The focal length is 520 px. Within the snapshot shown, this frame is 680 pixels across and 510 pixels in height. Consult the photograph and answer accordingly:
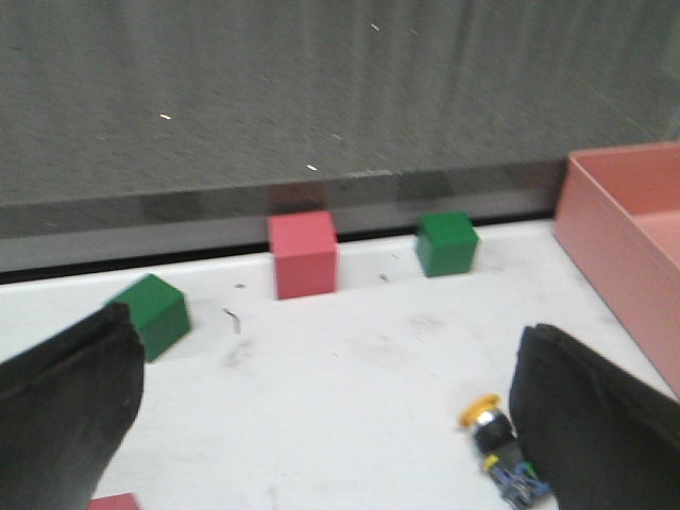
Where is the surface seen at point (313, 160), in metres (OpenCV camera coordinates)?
(-0.028, -0.072, 0.532)

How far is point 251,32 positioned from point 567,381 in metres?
0.823

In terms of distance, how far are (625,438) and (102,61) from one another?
0.782 meters

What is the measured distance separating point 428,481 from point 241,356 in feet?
0.607

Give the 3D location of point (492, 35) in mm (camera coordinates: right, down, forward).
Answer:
(238, -307, 824)

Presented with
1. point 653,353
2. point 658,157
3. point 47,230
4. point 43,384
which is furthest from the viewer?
point 658,157

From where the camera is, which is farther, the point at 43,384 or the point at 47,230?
the point at 47,230

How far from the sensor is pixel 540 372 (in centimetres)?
9.1

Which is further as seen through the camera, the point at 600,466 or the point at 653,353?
the point at 653,353

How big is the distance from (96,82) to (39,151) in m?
0.164

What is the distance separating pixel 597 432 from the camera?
7.6 centimetres

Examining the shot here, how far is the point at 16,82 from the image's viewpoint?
2.151 feet

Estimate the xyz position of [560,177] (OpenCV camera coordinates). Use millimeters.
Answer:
(236, -58, 565)

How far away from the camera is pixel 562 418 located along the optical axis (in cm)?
8.5

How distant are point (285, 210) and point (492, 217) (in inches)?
9.39

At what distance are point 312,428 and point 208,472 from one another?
0.082m

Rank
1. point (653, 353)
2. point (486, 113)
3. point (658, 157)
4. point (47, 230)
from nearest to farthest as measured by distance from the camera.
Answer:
point (653, 353)
point (47, 230)
point (658, 157)
point (486, 113)

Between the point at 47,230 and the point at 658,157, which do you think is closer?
the point at 47,230

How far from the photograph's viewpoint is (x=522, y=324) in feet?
1.618

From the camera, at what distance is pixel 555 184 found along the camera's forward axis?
572 millimetres

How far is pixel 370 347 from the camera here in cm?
47.1

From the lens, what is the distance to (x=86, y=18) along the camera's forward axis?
0.846 meters

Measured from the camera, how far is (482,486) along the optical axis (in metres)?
0.379
